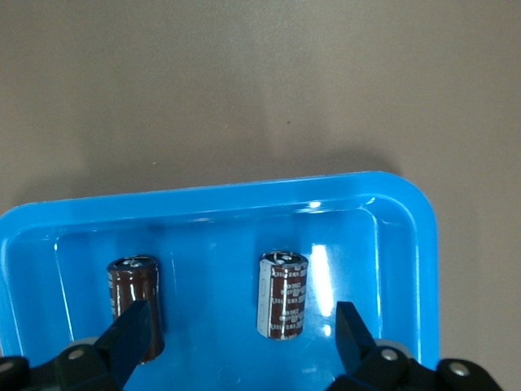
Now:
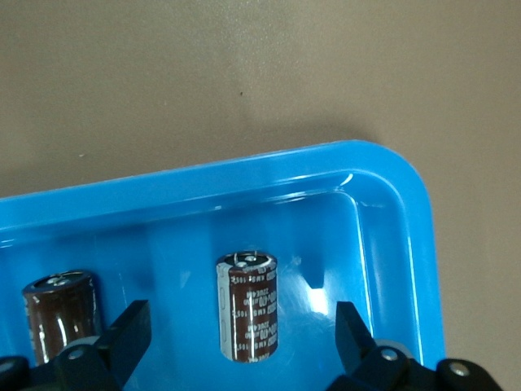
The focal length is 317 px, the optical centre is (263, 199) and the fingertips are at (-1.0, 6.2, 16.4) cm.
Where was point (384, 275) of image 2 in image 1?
[394, 280]
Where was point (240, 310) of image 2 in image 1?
[277, 298]
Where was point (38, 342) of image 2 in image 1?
[116, 309]
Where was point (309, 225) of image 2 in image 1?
[336, 233]
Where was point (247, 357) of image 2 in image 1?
[280, 335]
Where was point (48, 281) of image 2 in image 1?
[124, 262]
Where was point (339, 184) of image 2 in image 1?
[363, 203]
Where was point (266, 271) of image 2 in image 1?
[300, 269]
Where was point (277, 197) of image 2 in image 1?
[310, 209]
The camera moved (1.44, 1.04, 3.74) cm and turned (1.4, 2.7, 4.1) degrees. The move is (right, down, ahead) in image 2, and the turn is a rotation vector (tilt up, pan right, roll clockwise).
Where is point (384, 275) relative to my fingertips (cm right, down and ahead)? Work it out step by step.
Match in image 1: (394, 280)
Lens distortion: small
Without the rotation = (394, 280) rotated by (-1.4, -2.7, -4.1) degrees = (383, 278)
Parallax in y = 278 - 275 = 3 px, too small to triangulate
Depth: about 16.2 cm
Right of the camera: about 6.3 cm
Down from the camera: about 4.0 cm
From the fingertips = (right, down, depth) - fingertips = (6.3, 4.0, 16.2) - (-1.0, 6.2, 16.4) = (7.3, -2.2, -0.2) cm
Would the fingertips close on that exact spot? no
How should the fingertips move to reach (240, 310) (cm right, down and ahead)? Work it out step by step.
Match in image 1: (277, 298)
Lens distortion: small
Without the rotation = (277, 298) rotated by (-1.4, -2.7, -4.1) degrees = (269, 306)
Parallax in x = 269 - 240 = 29 px
Pixels from centre = 269 - 263 = 6 px
Depth = (focal length * move right - pixels from centre * move ahead) / parallax = (317 * 1.44 - 6 * 3.74) / 29 = (456.48 - 22.44) / 29 = 434.04 / 29 = 15.0 cm
Right of the camera = (x - centre x) * depth / focal length = (240 - 263) * 15.0 / 317 = -1.1 cm
Down from the camera = (y - centre y) * depth / focal length = (310 - 199) * 15.0 / 317 = 5.3 cm
From the fingertips = (right, down, depth) - fingertips = (-1.1, 5.3, 15.0) - (-1.0, 6.2, 16.4) = (-0.1, -0.9, -1.4) cm
Would the fingertips close on that exact spot? maybe
